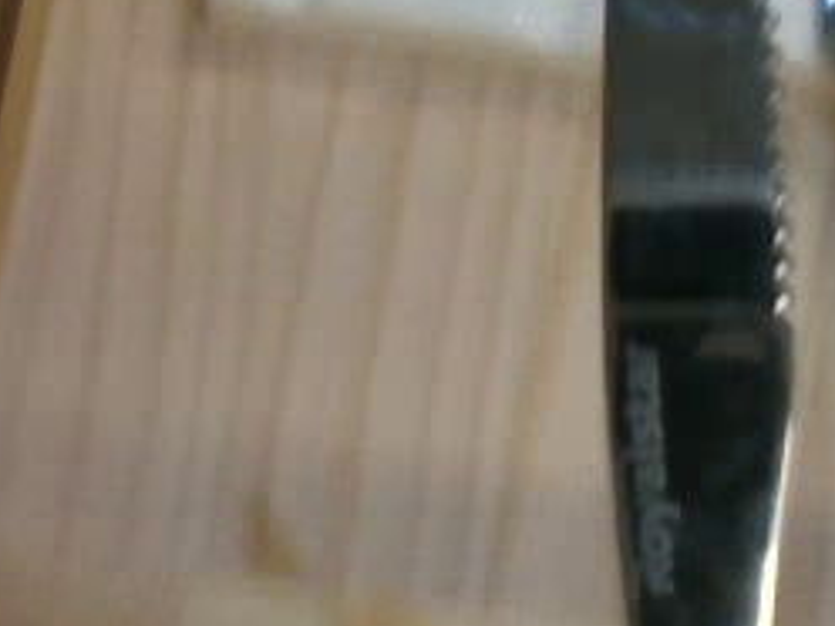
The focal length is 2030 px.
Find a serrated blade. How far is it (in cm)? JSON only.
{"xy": [702, 348], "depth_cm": 15.6}
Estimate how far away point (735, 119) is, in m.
0.154
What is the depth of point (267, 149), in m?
0.468
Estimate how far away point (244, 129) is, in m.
0.469
